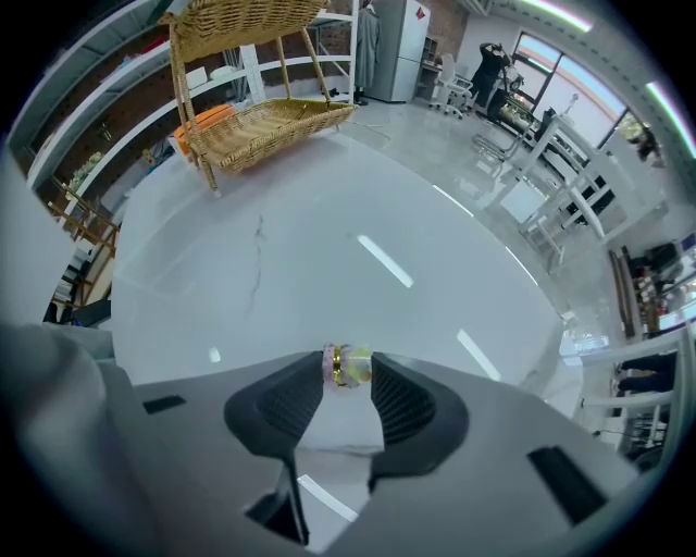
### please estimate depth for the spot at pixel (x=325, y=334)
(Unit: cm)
12.4 centimeters

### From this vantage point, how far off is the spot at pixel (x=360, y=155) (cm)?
21.8 centimeters

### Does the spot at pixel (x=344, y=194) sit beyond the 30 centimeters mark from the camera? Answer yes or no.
No

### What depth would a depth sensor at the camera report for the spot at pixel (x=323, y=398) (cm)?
10.5 centimeters

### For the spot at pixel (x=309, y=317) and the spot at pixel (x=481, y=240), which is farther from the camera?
The spot at pixel (x=481, y=240)

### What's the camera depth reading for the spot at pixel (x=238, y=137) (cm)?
21.9 centimeters

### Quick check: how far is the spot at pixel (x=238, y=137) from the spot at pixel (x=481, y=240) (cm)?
43.0 centimeters

